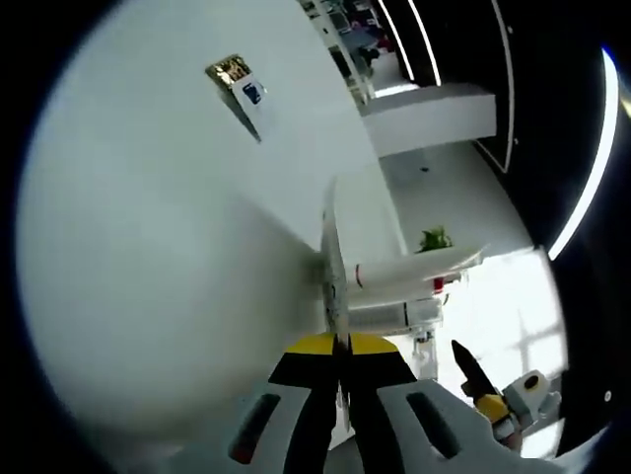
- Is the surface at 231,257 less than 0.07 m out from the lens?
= no
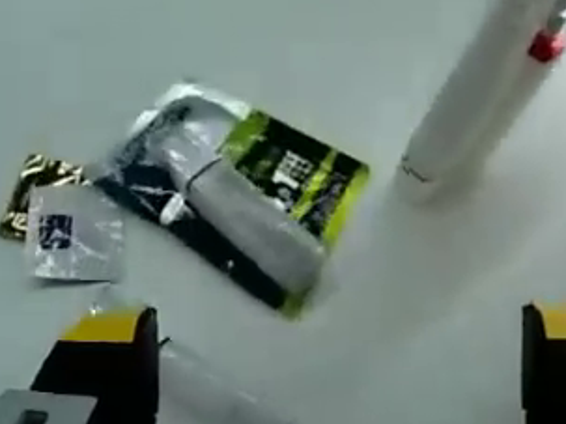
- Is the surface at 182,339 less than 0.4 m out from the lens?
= yes
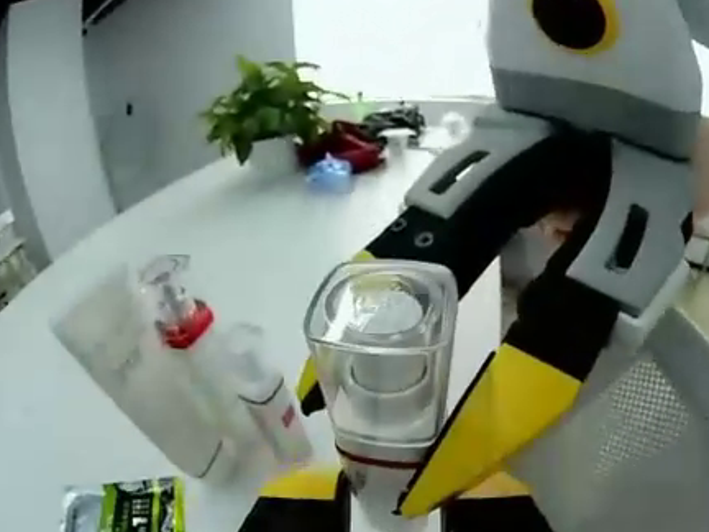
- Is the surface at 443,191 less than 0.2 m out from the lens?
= yes
